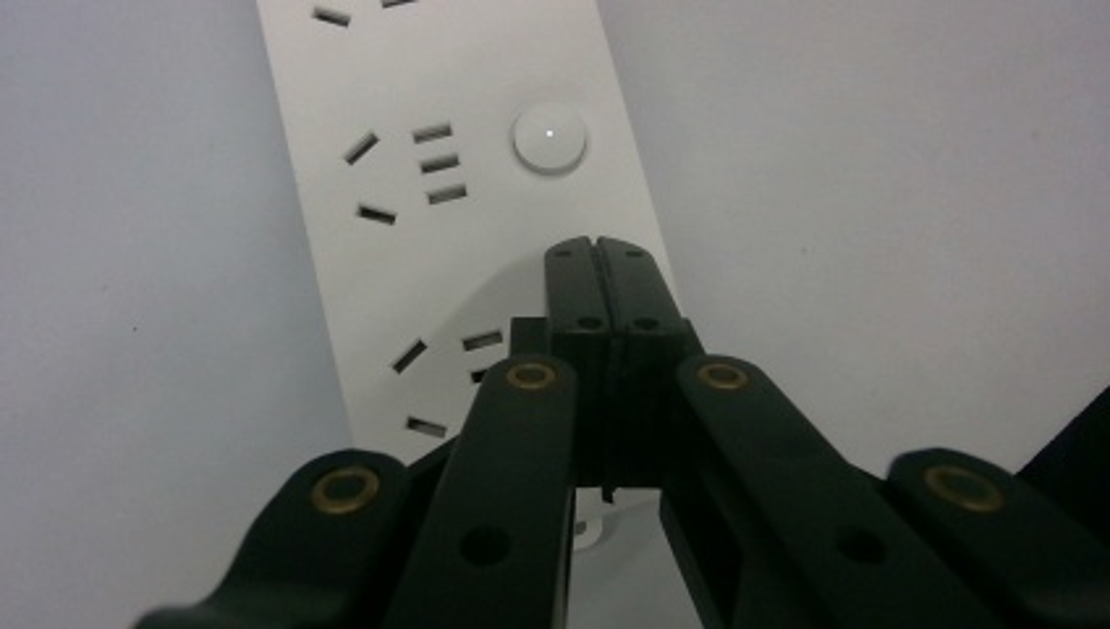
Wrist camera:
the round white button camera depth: 12 centimeters.
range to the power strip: 12 centimeters.
